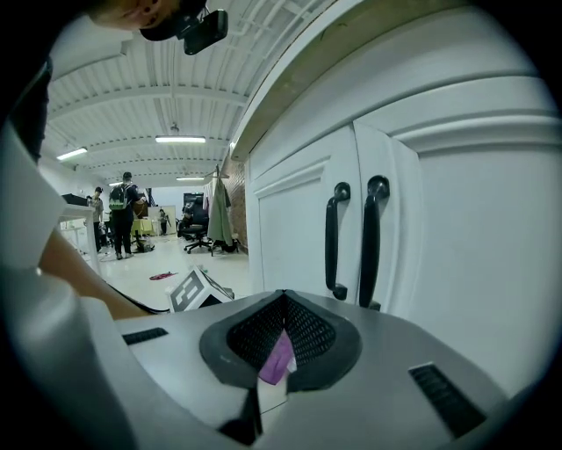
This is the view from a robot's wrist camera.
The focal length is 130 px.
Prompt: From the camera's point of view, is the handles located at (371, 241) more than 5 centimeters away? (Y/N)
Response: Y

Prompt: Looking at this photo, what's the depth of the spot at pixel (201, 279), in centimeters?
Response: 14.5 centimeters

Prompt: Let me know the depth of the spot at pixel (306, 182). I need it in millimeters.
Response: 174 millimeters

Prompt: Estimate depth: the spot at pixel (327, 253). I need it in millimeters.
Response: 119 millimeters

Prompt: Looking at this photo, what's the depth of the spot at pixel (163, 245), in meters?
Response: 2.859 meters

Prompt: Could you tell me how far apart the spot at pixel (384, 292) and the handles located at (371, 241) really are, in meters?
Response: 0.054 meters

